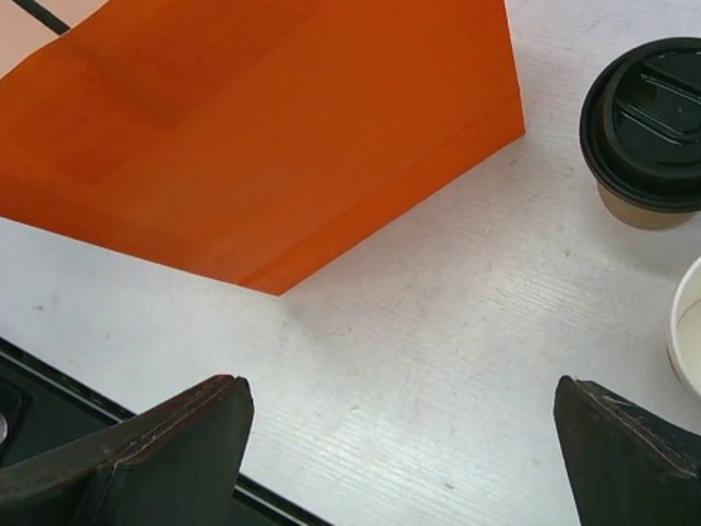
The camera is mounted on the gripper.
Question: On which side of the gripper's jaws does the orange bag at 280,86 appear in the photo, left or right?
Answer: Left

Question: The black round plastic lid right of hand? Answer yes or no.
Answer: Yes

